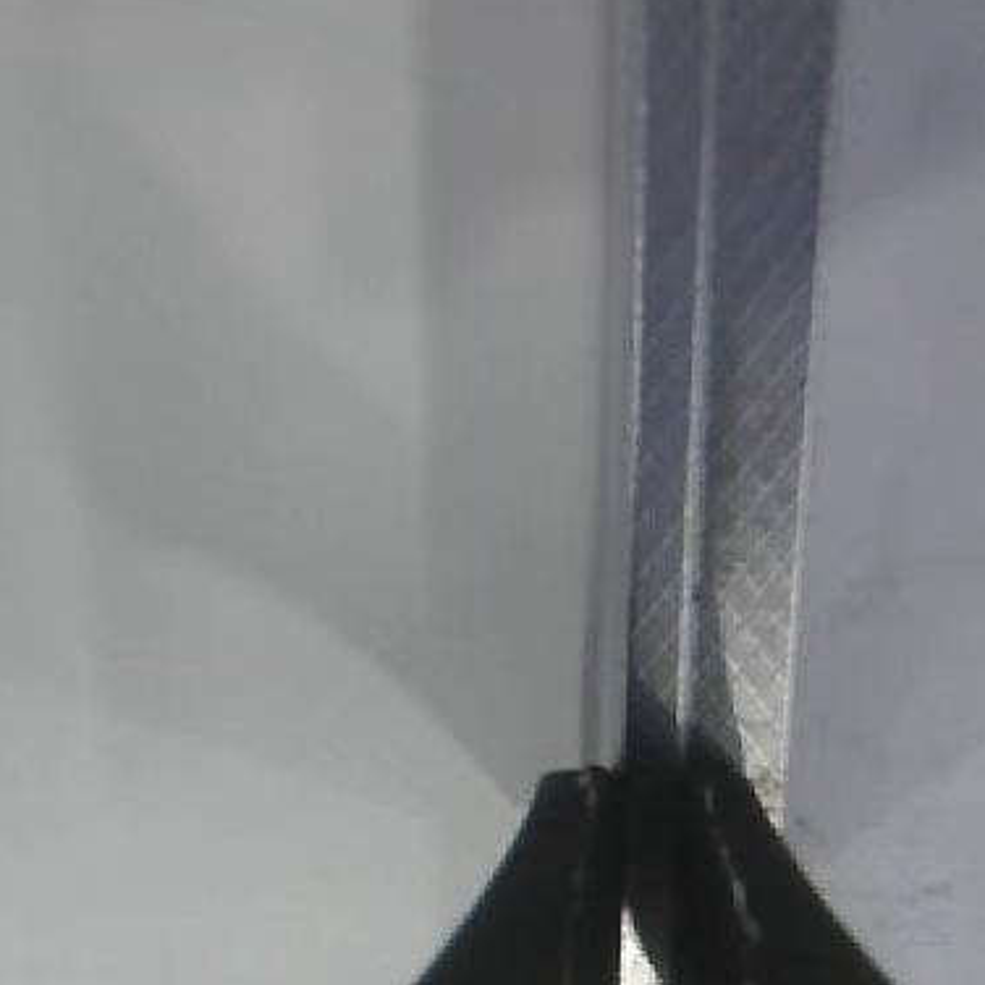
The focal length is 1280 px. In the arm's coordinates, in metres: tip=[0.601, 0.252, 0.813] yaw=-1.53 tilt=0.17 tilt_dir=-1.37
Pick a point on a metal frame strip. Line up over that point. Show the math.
Metal frame strip: at (732, 467)
Where the gripper would land: (640, 871)
Error right in the picture ≈ 0.007 m
Error up in the picture ≈ 0.042 m
Picture right, in the arm's axes = (cos(yaw), sin(yaw)) = (cos(-1.53), sin(-1.53)) = (0.041, -0.999)
Picture up, in the arm's axes = (-sin(yaw), cos(yaw)) = (0.999, 0.041)
Move = error right × picture right + error up × picture up = 0.007 × (0.041, -0.999) + 0.042 × (0.999, 0.041) = (0.042, -0.005) m
Goal = tip + move = (0.601, 0.252) + (0.042, -0.005) = (0.643, 0.247) m
Distance to move = √(0.042² + (-0.005)²) = 0.042 m
Already lined up (within 0.02 m)? 0.042 ≥ 0.02, so no
